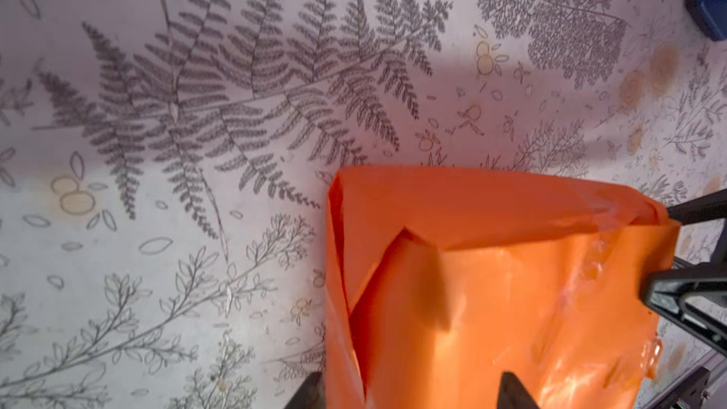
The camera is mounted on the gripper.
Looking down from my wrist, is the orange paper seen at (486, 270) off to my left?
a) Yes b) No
b) No

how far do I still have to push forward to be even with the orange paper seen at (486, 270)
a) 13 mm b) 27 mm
b) 27 mm

